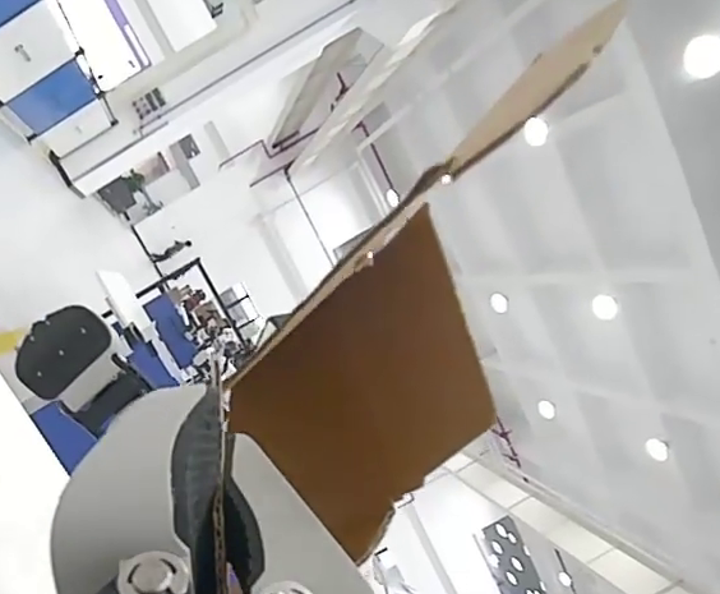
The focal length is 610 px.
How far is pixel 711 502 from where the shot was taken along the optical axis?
9955mm

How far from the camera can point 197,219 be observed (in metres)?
9.43

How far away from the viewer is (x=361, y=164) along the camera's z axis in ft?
35.53

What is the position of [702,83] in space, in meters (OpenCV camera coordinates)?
(4.023, -2.469, 8.825)

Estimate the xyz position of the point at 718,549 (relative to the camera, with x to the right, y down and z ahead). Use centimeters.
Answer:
(548.7, 381.6, 980.2)

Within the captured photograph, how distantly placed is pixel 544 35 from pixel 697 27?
7.033 ft

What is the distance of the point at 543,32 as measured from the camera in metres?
10.34

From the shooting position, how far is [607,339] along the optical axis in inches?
418.56

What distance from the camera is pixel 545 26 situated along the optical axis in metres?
10.28

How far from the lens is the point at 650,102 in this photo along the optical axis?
9015 millimetres

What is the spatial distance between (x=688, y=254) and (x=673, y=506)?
4.06 meters

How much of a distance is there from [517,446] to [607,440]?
1.41 meters

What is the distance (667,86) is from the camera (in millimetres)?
9137

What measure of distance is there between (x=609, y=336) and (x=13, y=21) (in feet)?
30.10

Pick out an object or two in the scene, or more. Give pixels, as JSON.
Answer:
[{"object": "pinched cardboard", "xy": [365, 383]}]
